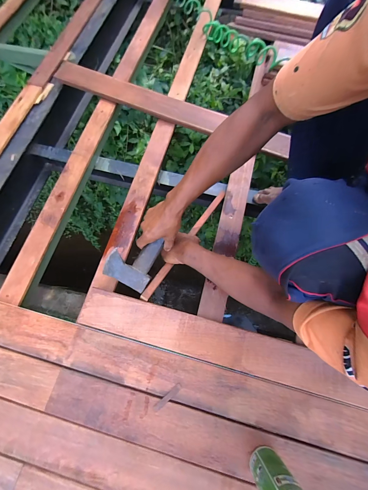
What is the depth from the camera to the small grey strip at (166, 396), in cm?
49.7
